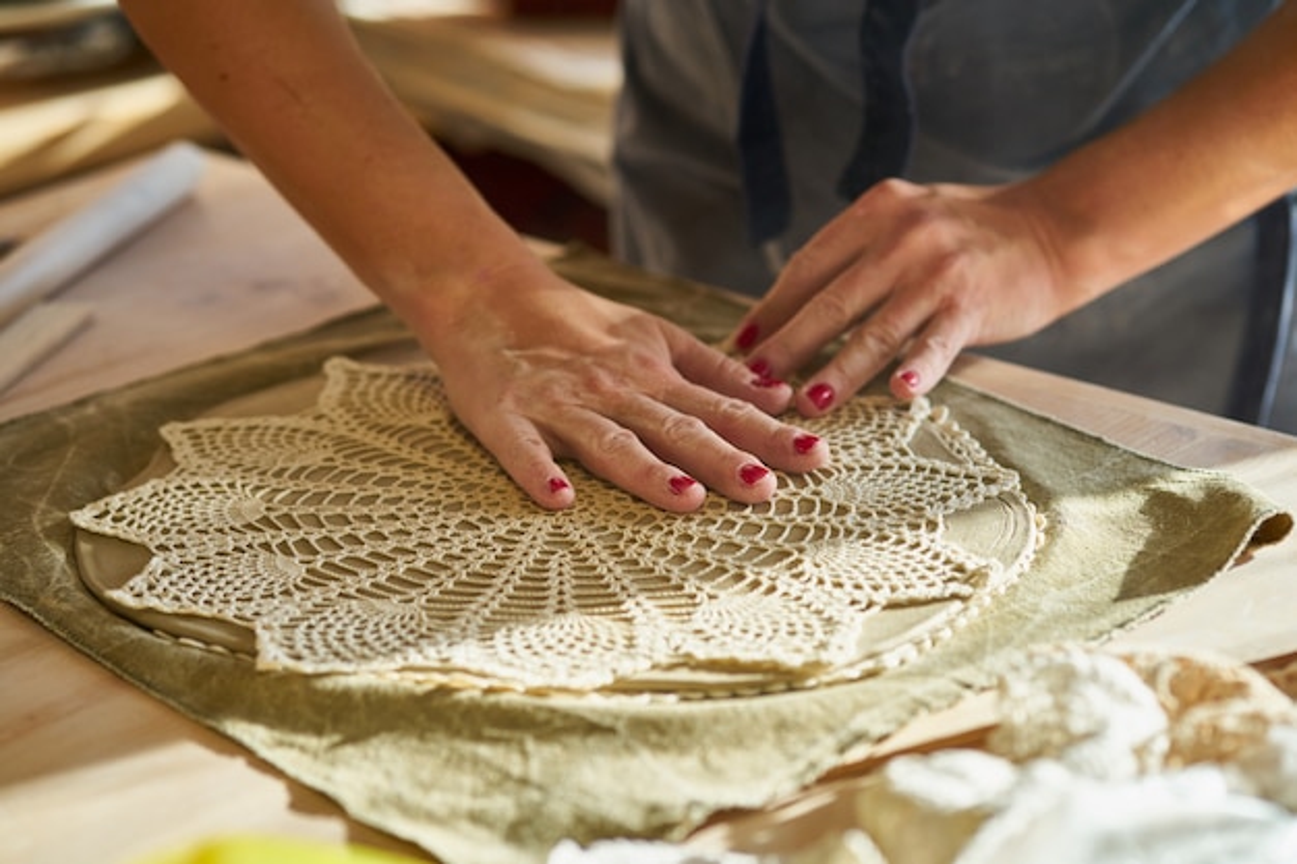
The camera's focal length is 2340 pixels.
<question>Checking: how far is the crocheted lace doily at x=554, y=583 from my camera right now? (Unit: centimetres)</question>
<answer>About 81.1 cm.</answer>
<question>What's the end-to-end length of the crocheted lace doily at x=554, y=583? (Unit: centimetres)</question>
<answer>About 33.0 cm.</answer>
